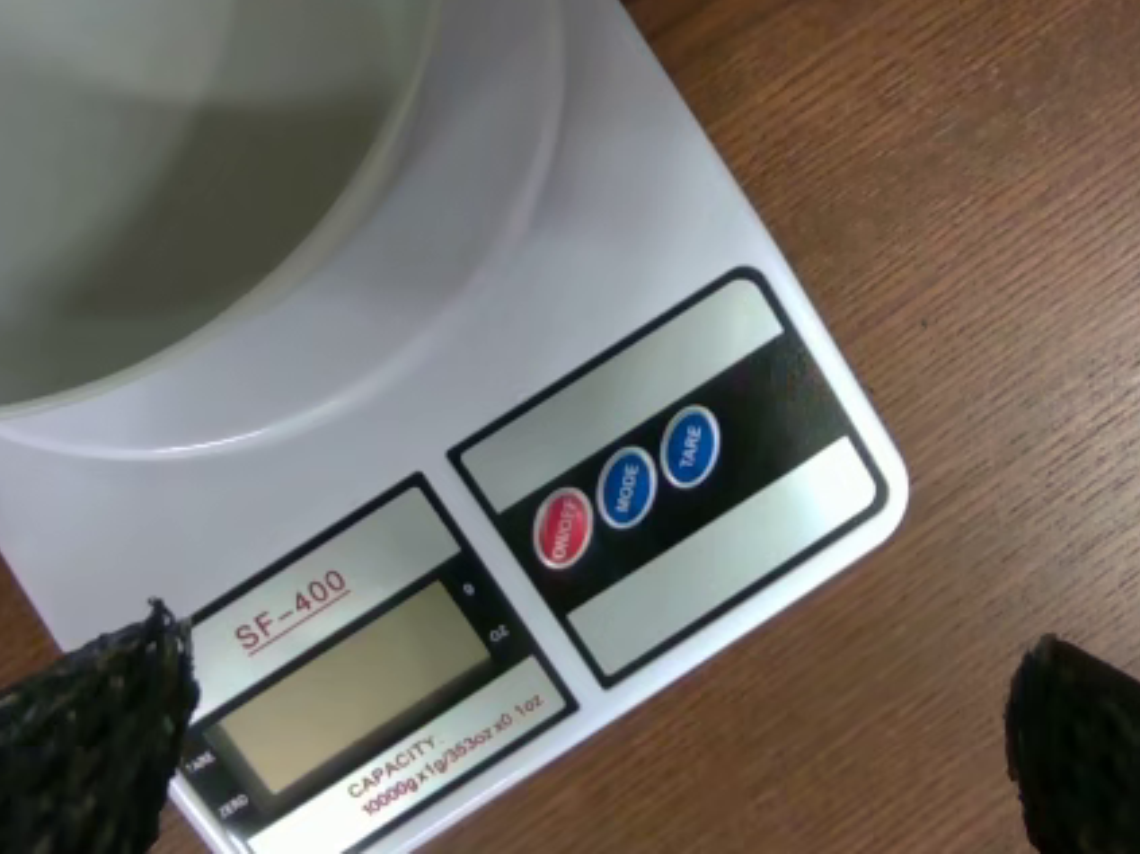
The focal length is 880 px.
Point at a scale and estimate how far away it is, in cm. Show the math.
Position in the image: (486, 480)
Opposite edges: (49, 629), (732, 181)
Span in the image = √((732 − 49)² + (629 − 181)²) = 817 px
Actual span ≈ 15.2 cm
Depth = focal length × actual span / span in the image = 880 × 15.2 / 817 = 16.4 cm
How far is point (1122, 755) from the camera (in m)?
0.079
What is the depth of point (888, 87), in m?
0.191
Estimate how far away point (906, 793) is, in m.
0.187
